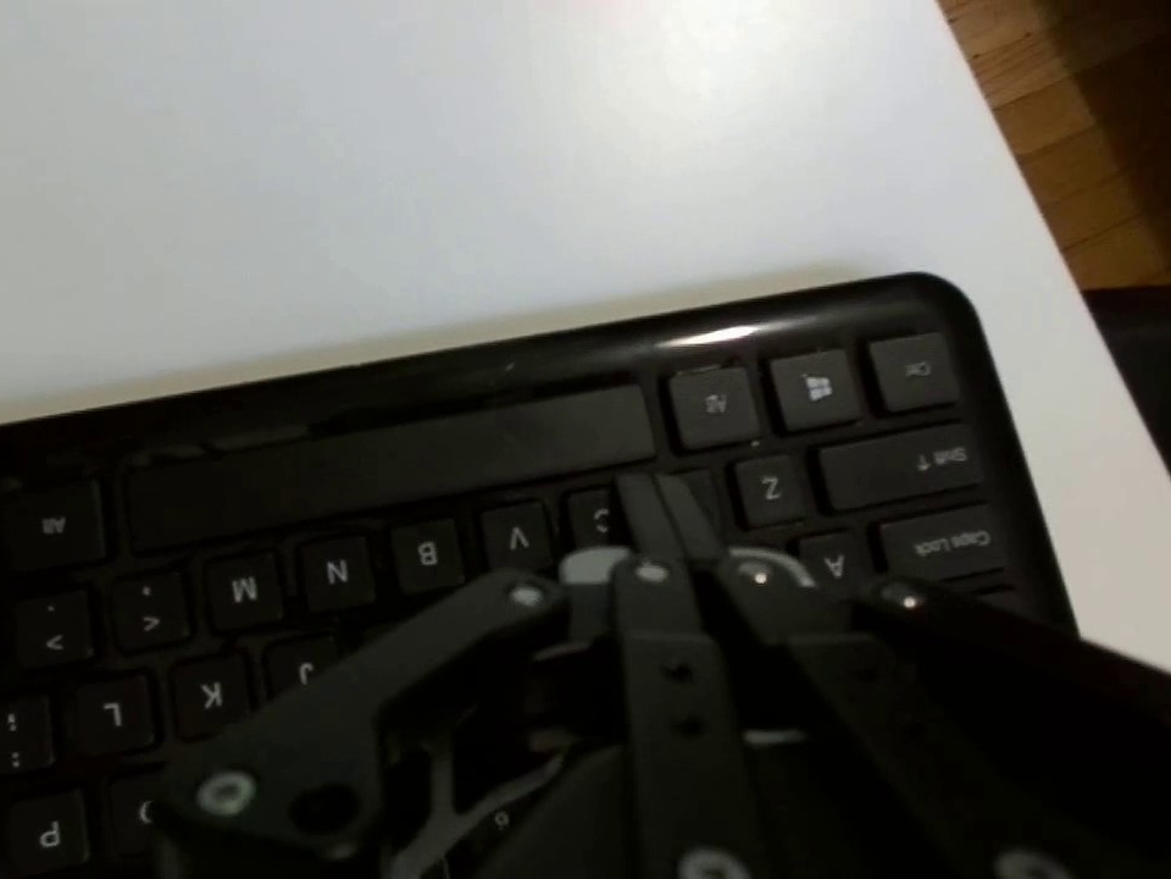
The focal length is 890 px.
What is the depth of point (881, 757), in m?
0.084
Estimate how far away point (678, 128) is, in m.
0.222
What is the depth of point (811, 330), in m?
0.205
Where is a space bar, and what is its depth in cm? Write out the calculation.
Pixel: (392, 466)
Opposite edges: (133, 512), (648, 418)
Apparent size = √((648 − 133)² + (512 − 418)²) = 524 px
Actual size ≈ 11.0 cm
Depth = focal length × actual size / apparent size = 890 × 11.0 / 524 = 18.7 cm
